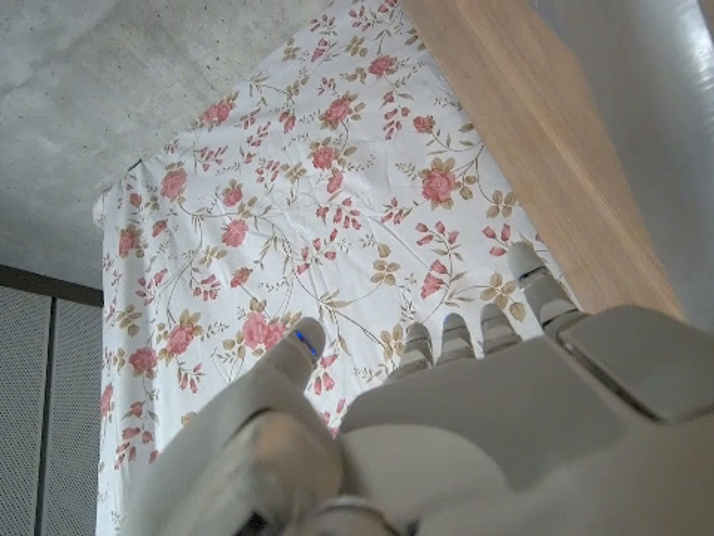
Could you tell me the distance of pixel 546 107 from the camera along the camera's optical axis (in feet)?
0.957

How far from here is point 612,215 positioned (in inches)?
10.23

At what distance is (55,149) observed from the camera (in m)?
0.993

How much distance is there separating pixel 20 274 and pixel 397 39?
1.564m

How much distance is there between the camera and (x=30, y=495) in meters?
1.069

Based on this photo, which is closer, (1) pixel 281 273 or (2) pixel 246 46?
(1) pixel 281 273

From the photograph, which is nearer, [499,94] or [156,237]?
[499,94]

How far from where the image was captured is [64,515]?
110.4 centimetres

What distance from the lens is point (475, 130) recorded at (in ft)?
1.776

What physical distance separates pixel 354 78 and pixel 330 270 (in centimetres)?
39.3

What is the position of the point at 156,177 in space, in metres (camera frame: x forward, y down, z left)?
(0.872, -0.210, 0.508)

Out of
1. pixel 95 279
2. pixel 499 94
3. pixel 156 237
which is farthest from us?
pixel 95 279

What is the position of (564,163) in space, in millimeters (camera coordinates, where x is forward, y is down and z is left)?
(300, -89, -192)

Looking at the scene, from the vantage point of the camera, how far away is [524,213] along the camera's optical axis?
46.6 centimetres

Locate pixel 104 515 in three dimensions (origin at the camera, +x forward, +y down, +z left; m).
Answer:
(0.557, 0.376, 0.415)

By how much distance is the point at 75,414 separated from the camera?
126.3 cm

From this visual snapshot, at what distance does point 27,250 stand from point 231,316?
45.88 inches

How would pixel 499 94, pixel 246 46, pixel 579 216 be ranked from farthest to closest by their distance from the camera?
pixel 246 46 > pixel 499 94 > pixel 579 216

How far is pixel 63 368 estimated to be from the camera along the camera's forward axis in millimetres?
1300

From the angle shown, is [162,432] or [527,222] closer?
[527,222]

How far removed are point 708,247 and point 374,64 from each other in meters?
0.666

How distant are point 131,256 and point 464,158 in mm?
754

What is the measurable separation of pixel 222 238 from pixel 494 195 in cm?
52.8
